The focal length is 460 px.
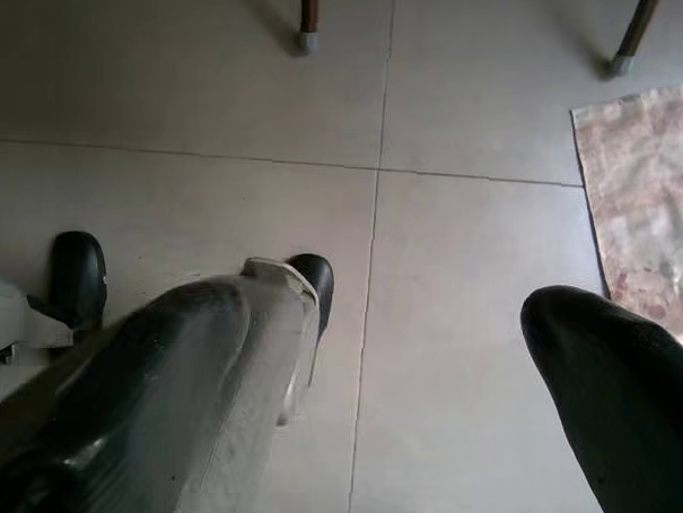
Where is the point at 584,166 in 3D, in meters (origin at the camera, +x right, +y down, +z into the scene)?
(0.335, -0.124, 0.625)

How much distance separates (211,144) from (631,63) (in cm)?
58.7

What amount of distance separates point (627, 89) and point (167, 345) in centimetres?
73.4

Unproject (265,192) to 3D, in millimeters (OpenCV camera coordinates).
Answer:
(-105, -88, 635)

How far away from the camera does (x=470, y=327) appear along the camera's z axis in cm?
63.4

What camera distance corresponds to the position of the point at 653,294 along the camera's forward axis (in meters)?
0.624

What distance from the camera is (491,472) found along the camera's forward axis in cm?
63.9

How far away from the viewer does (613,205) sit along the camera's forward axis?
62.5 cm

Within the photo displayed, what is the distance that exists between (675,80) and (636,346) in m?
0.733

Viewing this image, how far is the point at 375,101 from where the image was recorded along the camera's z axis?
628 mm

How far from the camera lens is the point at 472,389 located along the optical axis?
636mm

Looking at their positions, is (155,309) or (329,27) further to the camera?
(329,27)

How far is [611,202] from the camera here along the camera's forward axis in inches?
24.59

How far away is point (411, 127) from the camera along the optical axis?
629 millimetres

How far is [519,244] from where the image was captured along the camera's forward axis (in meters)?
0.630

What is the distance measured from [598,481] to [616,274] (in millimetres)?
643

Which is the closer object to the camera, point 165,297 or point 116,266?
point 165,297

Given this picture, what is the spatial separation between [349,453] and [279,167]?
1.348ft

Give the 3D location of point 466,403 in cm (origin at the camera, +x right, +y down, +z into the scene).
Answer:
(17.5, 20.5, 63.7)

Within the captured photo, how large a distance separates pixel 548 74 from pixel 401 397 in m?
0.490
